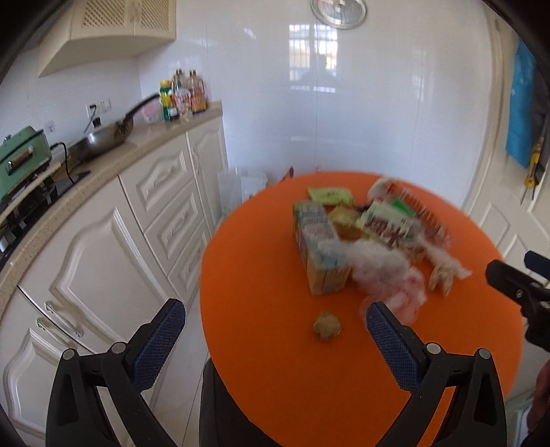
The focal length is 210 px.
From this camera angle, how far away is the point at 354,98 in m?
0.86

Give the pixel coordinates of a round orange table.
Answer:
(282,378)

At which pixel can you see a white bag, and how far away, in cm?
(240, 185), 111.0 cm

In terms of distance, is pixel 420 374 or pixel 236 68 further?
pixel 236 68

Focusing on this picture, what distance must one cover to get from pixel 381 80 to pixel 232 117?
0.83 m

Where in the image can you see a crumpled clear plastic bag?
(388, 279)

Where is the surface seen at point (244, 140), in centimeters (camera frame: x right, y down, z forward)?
(-16.8, -51.5, 114.7)

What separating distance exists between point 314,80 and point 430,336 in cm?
108.7

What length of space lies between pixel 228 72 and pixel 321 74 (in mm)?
487

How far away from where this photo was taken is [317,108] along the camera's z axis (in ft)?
3.09

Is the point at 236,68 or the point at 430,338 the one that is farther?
the point at 236,68

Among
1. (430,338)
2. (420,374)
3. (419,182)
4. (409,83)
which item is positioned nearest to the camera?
(420,374)

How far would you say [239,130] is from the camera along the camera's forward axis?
1115 millimetres

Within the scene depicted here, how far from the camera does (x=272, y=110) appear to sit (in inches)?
39.43

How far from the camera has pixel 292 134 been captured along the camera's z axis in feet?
3.51

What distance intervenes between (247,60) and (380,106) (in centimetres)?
71.6

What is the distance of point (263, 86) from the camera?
0.92m

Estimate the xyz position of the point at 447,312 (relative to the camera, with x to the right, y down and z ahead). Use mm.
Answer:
(257, 123, 220)

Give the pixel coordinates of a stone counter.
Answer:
(102, 161)

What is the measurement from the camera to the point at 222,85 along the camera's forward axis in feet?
3.12

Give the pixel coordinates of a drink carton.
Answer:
(314, 250)

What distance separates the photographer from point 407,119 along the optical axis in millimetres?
831
